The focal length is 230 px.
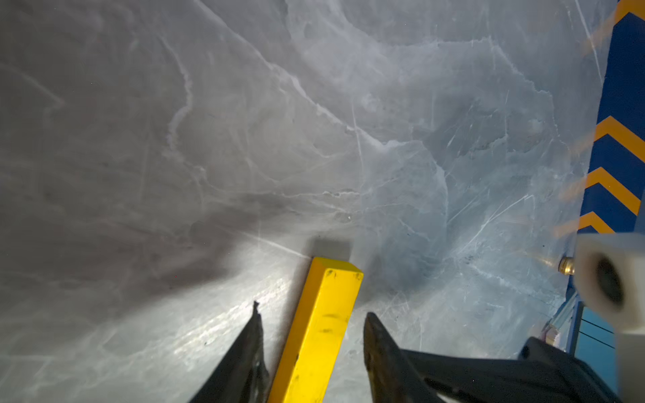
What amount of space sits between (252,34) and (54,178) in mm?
87

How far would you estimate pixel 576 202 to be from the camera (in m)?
0.370

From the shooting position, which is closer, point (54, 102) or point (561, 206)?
point (54, 102)

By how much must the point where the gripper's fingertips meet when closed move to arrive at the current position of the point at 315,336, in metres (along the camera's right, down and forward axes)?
(0.000, 0.022, 0.031)

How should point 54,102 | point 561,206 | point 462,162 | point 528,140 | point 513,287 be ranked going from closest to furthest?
point 54,102, point 462,162, point 528,140, point 513,287, point 561,206

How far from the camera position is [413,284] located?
0.612ft

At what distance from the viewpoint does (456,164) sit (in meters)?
0.186

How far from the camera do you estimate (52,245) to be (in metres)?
0.078

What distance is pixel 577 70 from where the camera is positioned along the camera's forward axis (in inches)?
10.61

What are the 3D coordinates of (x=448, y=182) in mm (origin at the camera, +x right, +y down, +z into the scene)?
(109, -13, 185)

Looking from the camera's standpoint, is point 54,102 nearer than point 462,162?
Yes

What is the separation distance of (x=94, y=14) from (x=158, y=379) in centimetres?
13.8

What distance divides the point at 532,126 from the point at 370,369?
0.291 metres

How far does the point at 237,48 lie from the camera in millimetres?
94

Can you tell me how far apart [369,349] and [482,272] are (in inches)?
8.88

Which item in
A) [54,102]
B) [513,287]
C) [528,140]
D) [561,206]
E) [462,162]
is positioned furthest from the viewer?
[561,206]

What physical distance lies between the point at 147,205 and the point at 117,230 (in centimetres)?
1.3

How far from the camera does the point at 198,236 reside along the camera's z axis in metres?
0.101

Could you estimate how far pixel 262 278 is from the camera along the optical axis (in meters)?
0.120

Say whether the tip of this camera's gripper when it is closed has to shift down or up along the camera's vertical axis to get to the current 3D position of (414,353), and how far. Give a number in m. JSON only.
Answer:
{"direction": "down", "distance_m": 0.034}

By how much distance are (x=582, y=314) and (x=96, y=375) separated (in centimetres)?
82.6

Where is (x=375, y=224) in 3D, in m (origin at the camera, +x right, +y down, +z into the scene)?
(0.040, 0.017, 0.153)

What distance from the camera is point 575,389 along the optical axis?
108mm

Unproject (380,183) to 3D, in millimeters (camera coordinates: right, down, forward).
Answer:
(42, -9, 148)

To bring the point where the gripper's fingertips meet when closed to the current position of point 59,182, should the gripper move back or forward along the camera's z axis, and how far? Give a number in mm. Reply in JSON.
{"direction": "back", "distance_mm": 19}

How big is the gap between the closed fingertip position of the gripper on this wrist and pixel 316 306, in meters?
0.027

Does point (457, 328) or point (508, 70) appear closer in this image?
point (508, 70)
